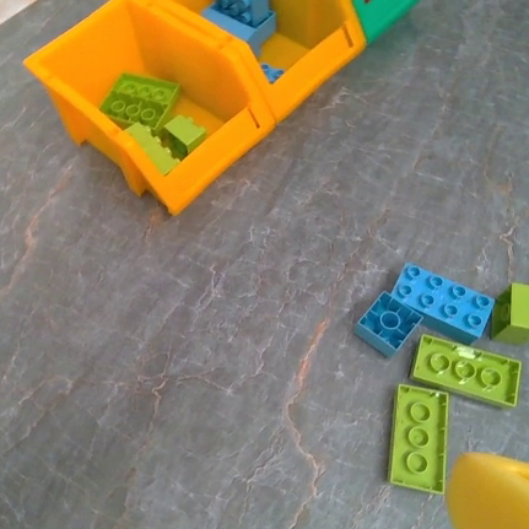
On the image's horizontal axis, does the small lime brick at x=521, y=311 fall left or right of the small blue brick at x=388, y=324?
right

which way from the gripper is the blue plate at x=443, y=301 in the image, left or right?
right

